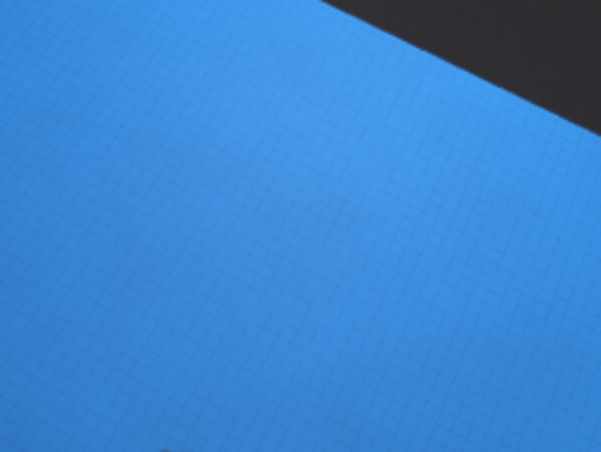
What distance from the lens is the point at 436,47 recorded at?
1437 millimetres

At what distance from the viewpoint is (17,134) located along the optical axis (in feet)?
1.392

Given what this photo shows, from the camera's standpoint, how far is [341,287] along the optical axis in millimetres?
440

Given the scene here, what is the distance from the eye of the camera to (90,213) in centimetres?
41.8
